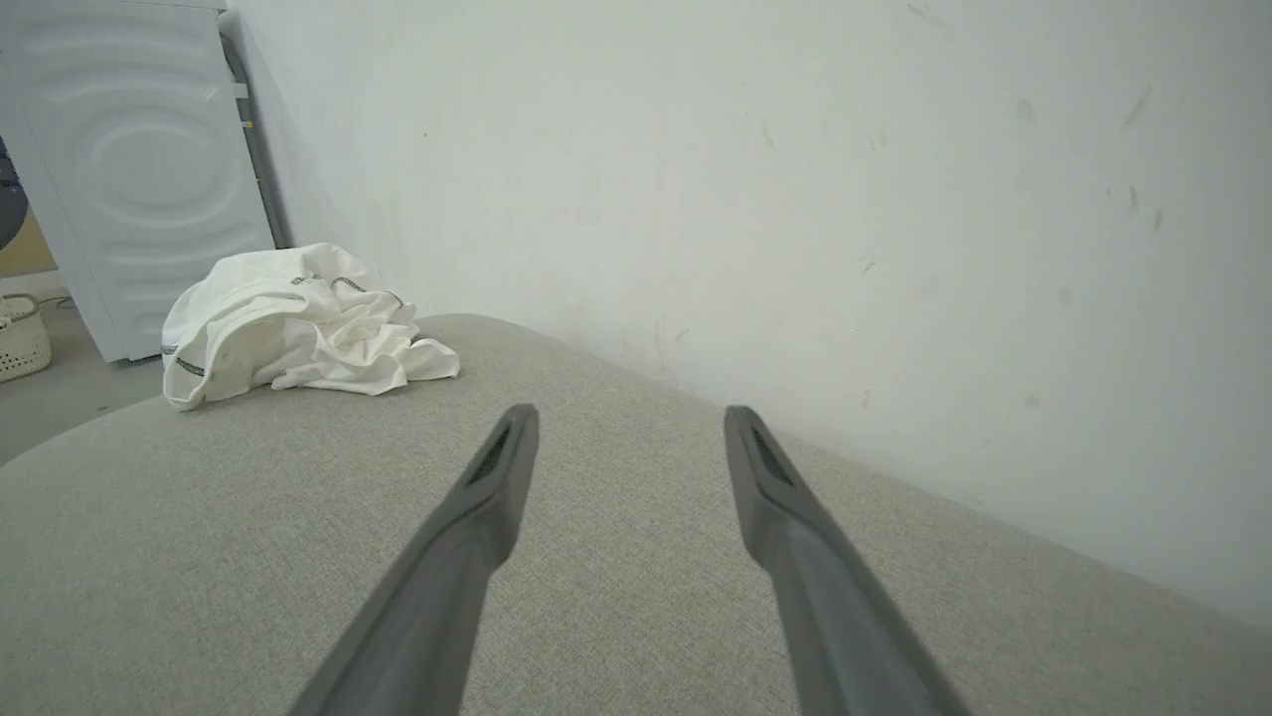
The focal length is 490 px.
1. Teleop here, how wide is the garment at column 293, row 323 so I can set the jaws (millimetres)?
130 mm.
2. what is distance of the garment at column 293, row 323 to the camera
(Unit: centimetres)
39.6 cm.
